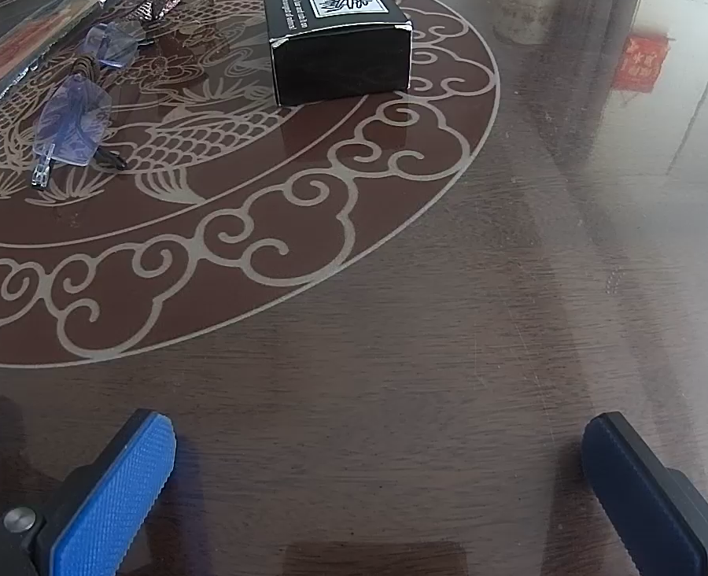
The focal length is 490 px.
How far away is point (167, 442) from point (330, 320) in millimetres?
55

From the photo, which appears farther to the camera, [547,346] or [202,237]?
[202,237]

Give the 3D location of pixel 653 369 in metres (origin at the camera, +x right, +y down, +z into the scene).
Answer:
(0.086, 0.024, 0.119)

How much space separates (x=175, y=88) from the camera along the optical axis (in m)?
0.21

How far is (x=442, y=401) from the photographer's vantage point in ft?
0.39

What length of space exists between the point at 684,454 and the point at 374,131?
15.5cm

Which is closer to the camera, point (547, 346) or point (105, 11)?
point (547, 346)

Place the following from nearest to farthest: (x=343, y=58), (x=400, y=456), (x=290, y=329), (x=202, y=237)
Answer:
(x=400, y=456) < (x=290, y=329) < (x=202, y=237) < (x=343, y=58)

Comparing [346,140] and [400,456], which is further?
[346,140]

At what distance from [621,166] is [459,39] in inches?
4.48

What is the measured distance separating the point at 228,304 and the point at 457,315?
0.214 ft

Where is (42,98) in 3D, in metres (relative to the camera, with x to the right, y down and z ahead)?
(-0.180, -0.106, 0.220)

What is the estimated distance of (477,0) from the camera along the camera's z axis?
0.855 feet

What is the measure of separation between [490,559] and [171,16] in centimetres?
33.0

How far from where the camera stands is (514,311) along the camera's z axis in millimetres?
133

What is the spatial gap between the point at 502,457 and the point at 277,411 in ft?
0.19

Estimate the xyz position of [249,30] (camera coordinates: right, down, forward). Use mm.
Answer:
(-60, -144, 241)

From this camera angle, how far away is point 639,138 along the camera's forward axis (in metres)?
0.18

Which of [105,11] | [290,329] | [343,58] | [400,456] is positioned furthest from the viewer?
[105,11]

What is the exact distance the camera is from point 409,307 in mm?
135

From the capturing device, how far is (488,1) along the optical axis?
0.854 ft

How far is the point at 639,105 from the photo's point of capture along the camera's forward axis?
7.64 inches

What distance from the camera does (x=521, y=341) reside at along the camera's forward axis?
12.7 cm
